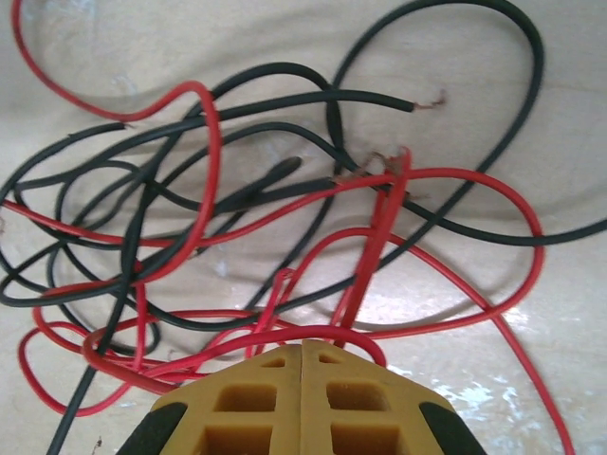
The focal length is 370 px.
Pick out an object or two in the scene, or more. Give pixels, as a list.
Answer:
- red cable [372, 245]

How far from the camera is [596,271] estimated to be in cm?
12.4

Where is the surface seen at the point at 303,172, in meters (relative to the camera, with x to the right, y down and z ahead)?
(0.001, -0.020, 0.146)

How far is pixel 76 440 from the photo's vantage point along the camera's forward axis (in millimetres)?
230

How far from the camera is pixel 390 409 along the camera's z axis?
0.063 metres

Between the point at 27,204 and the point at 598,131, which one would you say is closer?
the point at 598,131

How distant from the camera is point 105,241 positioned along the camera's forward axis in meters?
0.168

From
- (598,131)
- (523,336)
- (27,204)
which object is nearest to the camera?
(598,131)

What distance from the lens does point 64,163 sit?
18.1 cm

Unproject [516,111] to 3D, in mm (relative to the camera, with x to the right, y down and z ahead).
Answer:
(70, -37, 120)

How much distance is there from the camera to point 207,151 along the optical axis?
5.94 inches

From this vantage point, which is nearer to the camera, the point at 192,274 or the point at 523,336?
the point at 523,336

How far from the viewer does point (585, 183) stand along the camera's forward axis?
0.392ft

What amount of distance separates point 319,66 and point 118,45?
8.9cm

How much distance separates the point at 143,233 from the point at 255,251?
2.27 inches

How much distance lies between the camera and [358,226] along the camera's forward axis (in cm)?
14.5

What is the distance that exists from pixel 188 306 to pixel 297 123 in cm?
10.1
